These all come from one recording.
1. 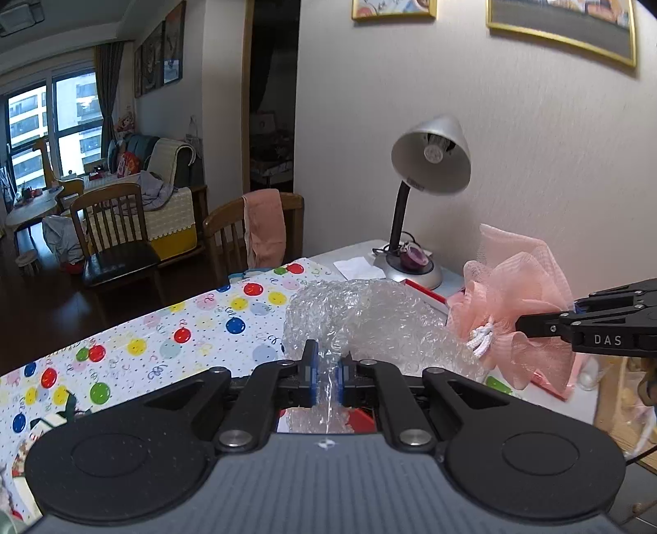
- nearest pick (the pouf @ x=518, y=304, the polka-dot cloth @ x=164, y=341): the pouf
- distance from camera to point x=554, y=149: 523 millimeters
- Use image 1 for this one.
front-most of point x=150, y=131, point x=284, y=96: point x=150, y=131
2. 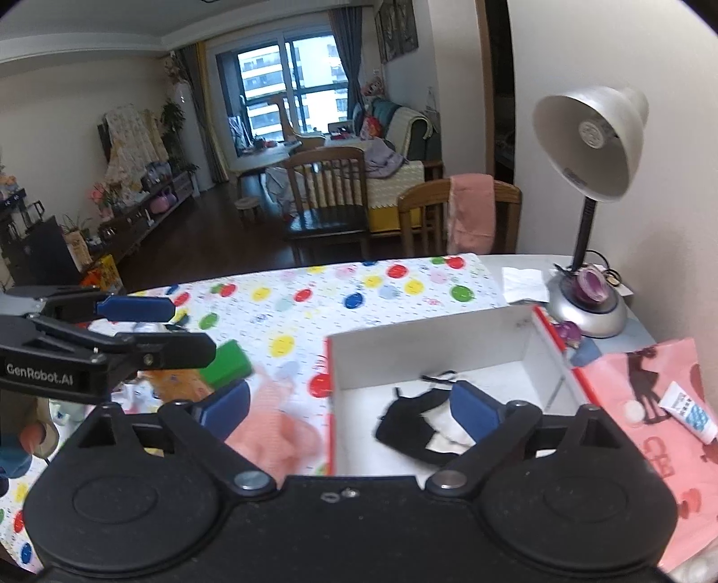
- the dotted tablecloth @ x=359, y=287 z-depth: 665 millimeters
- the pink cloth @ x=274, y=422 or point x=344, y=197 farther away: point x=344, y=197
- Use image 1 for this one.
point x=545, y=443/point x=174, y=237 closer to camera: point x=545, y=443
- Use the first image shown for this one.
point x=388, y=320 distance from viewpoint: 171 millimeters
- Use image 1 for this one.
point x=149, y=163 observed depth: 2189 millimeters
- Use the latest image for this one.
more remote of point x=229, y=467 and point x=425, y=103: point x=425, y=103
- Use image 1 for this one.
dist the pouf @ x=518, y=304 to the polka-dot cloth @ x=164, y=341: 567 millimeters
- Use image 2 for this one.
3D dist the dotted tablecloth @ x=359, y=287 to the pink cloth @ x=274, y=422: 383 millimeters
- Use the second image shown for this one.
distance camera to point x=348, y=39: 3576 millimeters
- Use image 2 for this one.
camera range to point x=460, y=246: 1129 millimeters
